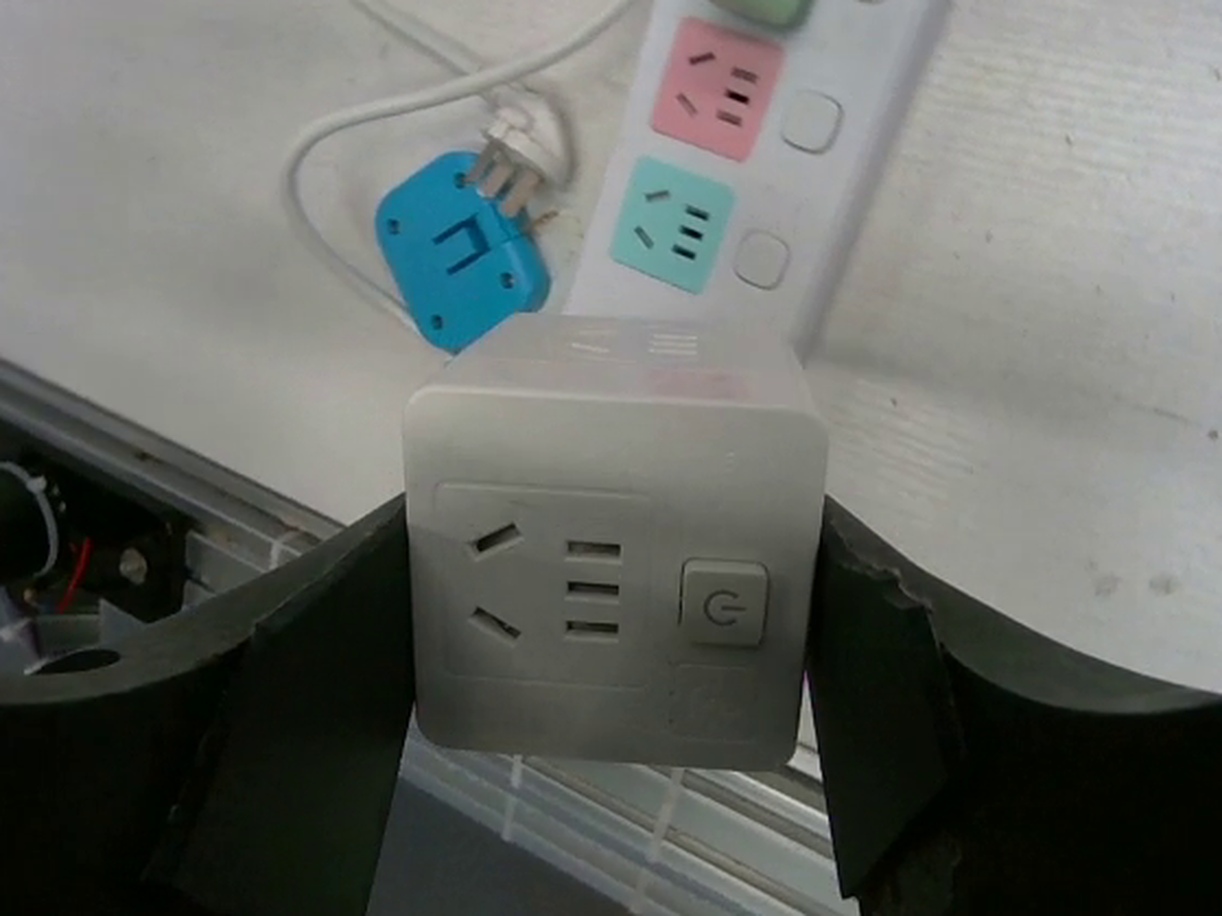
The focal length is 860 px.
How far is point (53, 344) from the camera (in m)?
0.451
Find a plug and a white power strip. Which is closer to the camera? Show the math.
Plug: pixel (466, 263), depth: about 31.7 cm
White power strip: pixel (744, 173), depth: about 25.4 cm
Comparison: 25.4 < 31.7
Closer to the camera: white power strip
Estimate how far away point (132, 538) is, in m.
0.445
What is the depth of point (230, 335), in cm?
39.6
